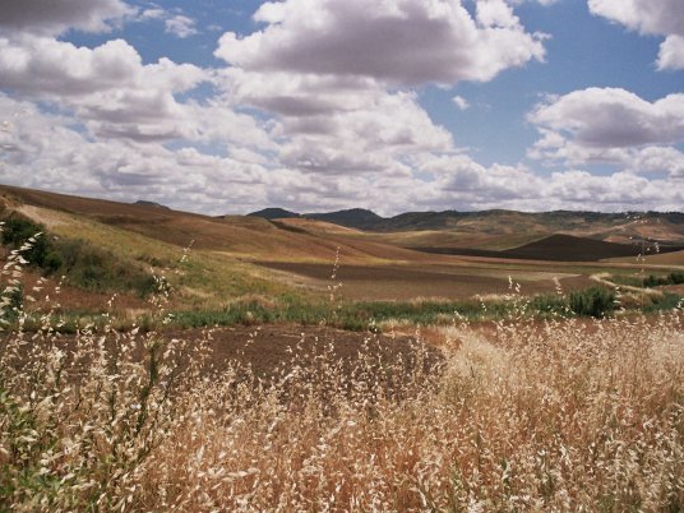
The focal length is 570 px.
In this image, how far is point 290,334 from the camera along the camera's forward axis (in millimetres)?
16696

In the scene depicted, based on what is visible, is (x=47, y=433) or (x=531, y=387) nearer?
(x=47, y=433)

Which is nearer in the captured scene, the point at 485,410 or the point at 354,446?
the point at 354,446

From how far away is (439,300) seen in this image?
3933 centimetres

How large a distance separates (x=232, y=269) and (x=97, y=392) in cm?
4767

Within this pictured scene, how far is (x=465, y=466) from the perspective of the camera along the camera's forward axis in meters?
5.33

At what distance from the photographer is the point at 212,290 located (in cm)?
4120

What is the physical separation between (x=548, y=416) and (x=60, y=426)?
477 cm

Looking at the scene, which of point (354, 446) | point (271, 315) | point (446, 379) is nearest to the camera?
point (354, 446)

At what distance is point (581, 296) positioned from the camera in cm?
3458

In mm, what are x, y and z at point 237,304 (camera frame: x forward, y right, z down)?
(29199, -5372, 2479)

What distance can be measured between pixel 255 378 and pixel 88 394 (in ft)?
20.1

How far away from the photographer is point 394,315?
32.8m

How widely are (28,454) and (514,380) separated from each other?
5.86m

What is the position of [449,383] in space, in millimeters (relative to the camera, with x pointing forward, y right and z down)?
(8119, 1539, 1815)

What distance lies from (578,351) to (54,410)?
20.7 ft

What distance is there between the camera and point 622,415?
6854 millimetres

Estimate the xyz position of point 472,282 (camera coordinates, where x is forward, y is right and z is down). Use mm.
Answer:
(68632, 15767, 3173)

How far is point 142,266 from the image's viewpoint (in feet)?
129

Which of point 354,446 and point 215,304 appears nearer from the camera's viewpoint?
point 354,446

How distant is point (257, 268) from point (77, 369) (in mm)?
49362

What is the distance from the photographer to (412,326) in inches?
928

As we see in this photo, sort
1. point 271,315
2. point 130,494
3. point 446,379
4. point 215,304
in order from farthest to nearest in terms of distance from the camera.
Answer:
point 215,304 > point 271,315 > point 446,379 > point 130,494
